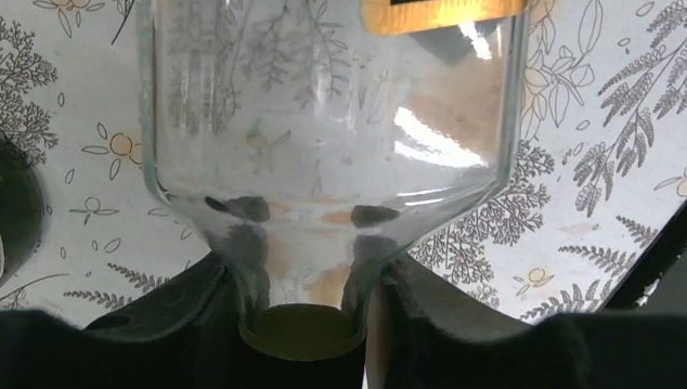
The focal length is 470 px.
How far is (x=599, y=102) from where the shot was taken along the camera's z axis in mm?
192

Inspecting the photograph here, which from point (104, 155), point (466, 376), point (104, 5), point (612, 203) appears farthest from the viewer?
point (612, 203)

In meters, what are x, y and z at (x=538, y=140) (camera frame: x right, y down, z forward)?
(0.081, -0.023, 0.197)

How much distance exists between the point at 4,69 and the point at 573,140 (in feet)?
0.76

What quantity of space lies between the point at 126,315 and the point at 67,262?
162mm

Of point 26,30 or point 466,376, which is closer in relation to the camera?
point 466,376

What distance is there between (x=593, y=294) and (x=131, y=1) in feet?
0.78

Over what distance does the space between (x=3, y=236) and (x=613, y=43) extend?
0.24 meters

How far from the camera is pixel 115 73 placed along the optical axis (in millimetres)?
176

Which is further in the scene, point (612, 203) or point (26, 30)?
point (612, 203)

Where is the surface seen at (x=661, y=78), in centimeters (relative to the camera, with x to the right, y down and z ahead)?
(12.7, -4.7, 18.9)

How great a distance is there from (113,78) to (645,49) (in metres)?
0.21

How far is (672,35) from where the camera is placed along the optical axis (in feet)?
0.60

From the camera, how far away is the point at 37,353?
33 millimetres

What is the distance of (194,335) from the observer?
6.6 centimetres

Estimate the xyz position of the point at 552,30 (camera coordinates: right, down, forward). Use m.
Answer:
(0.080, -0.063, 0.180)

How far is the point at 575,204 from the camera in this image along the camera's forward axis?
209mm

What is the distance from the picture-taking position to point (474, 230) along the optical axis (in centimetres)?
21.2

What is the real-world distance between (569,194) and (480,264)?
0.05 meters

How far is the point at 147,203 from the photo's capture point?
19.8cm

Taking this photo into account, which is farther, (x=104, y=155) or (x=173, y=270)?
(x=173, y=270)

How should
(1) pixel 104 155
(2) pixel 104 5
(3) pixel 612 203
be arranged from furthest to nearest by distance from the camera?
(3) pixel 612 203
(1) pixel 104 155
(2) pixel 104 5

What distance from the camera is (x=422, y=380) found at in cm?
7.1
